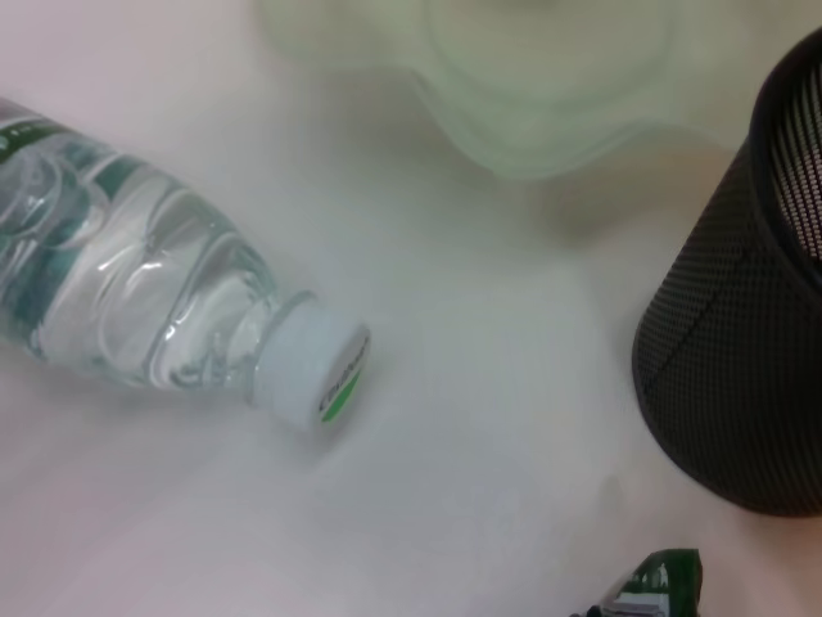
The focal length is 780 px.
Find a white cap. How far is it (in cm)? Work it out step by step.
Pixel: (315, 354)
Endpoints: (283, 418), (335, 313)
Size in pixels = √((335 - 283)² + (418 - 313)²) = 117 px
True size ≈ 2.9 cm
Depth = focal length · true size / size in pixels = 780 · 2.9 / 117 = 19.3 cm
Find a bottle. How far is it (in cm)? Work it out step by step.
Pixel: (132, 286)
Endpoints: (116, 380), (198, 196)
Size in pixels = √((198 - 116)² + (380 - 196)²) = 201 px
True size ≈ 5.2 cm
Depth = focal length · true size / size in pixels = 780 · 5.2 / 201 = 20.2 cm
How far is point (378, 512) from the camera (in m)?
0.215
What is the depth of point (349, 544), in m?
0.211
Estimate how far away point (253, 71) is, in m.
0.285
